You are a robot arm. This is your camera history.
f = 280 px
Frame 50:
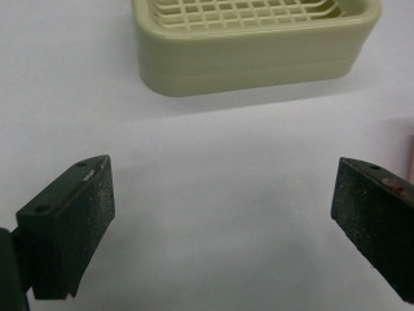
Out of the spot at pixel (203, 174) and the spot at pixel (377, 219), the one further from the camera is the spot at pixel (203, 174).
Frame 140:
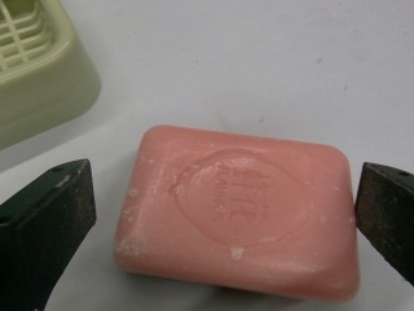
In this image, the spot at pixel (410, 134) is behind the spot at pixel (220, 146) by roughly 4.1 centimeters.
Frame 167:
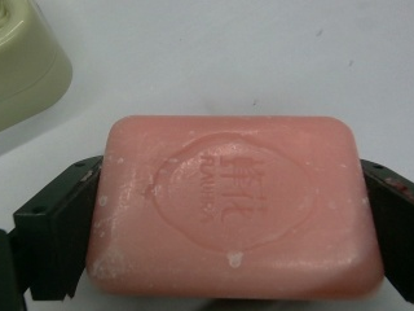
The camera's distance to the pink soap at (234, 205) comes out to 7.1 centimeters.
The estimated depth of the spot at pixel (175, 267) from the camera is 6.6 centimeters.
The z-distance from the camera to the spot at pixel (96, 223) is 7.2 centimeters.
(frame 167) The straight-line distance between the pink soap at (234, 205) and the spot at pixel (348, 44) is 11.3 centimeters.
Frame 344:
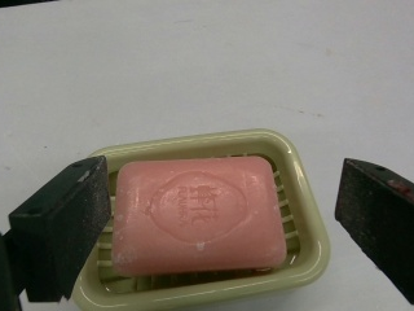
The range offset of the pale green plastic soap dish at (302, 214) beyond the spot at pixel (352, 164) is 5.5 centimeters.
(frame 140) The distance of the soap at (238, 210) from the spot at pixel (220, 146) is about 2.4 centimeters.
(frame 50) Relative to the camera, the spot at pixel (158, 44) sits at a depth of 12.2 centimeters.
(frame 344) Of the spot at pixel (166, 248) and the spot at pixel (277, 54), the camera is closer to the spot at pixel (166, 248).
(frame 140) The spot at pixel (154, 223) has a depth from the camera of 8.6 centimeters.
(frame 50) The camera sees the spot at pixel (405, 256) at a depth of 6.9 centimeters.
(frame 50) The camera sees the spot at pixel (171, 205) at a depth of 11.4 centimeters.
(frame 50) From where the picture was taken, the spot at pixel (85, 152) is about 12.3 centimeters away.
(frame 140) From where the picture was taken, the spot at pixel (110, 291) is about 10.2 centimeters away.
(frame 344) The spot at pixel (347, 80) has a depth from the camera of 22.9 centimeters.
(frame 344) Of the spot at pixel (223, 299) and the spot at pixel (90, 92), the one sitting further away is the spot at pixel (90, 92).
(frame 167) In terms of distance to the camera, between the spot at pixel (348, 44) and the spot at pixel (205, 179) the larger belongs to the spot at pixel (348, 44).
